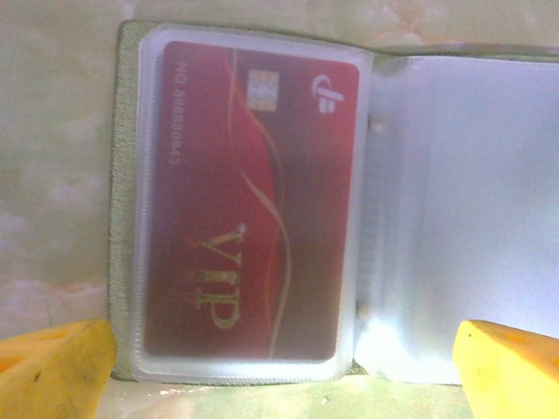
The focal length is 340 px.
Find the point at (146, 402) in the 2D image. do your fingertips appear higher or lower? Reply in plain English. The fingertips are higher in the 2D image.
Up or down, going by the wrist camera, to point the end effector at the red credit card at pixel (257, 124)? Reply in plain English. Up, in its own frame.
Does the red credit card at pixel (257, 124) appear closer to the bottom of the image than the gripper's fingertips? No.
